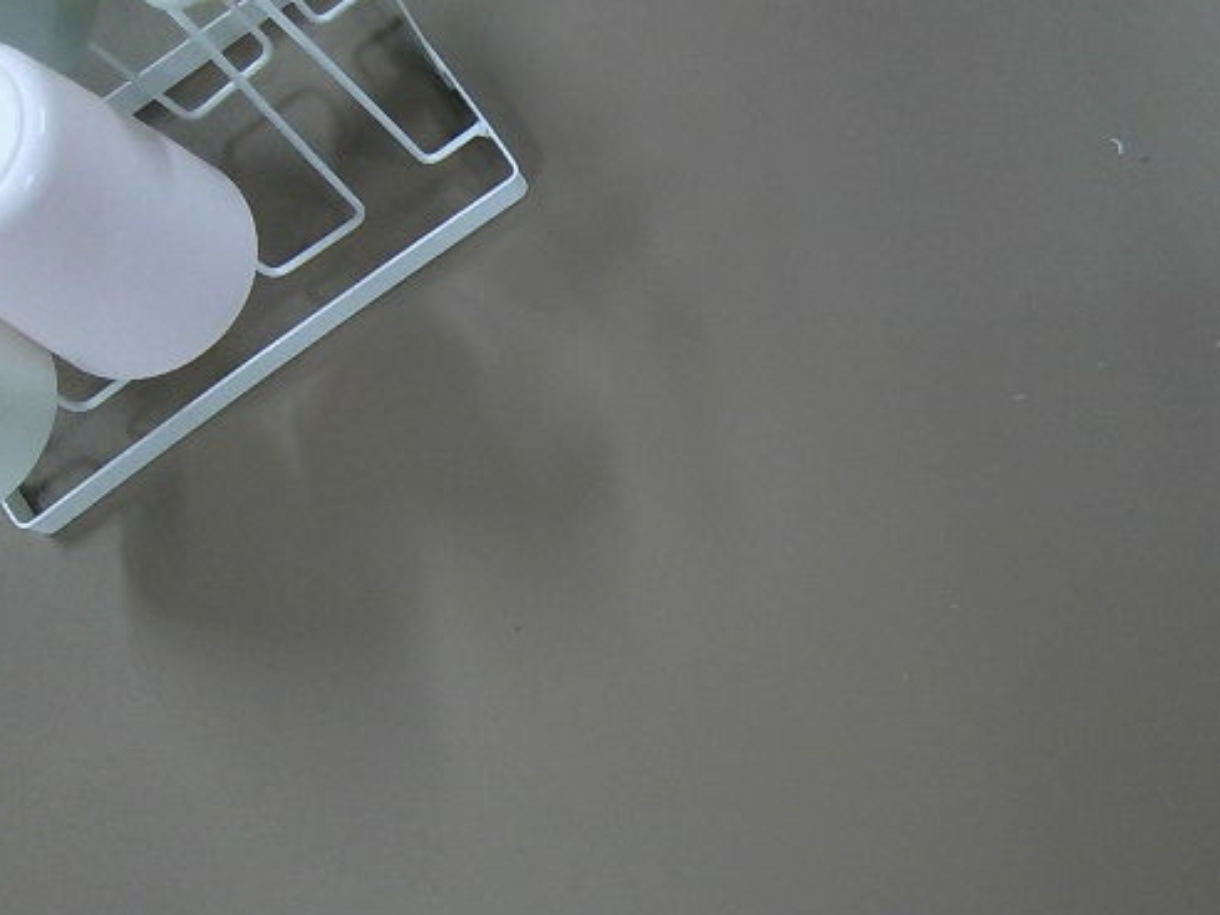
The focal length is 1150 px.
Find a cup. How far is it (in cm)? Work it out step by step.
Location: (112, 249)
Edges: (16, 325), (135, 122)
Size in pixels = √((135 − 16)² + (325 − 122)²) = 235 px
True size ≈ 6.5 cm
Distance from the camera = focal length × true size / size in pixels = 1150 × 6.5 / 235 = 31.8 cm
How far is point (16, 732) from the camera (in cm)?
42.2
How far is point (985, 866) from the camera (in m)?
0.391
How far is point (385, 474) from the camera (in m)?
0.431
